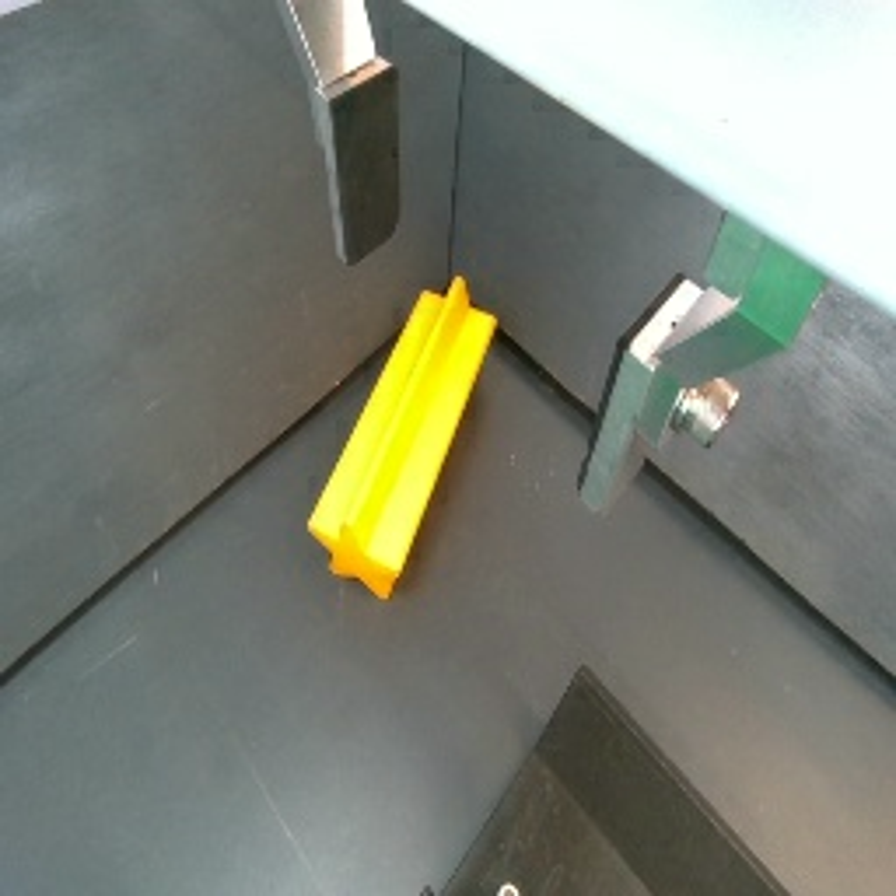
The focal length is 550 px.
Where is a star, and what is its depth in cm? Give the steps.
Position in the image: (397, 446)
Opposite edges: (363, 414), (450, 449)
Size in pixels = √((450 - 363)² + (449 - 414)²) = 94 px
Real size ≈ 5.4 cm
Distance from the camera = focal length · real size / size in pixels = 550 · 5.4 / 94 = 31.6 cm
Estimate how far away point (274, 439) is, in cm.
35.3
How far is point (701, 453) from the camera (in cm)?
31.9
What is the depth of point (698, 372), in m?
0.103
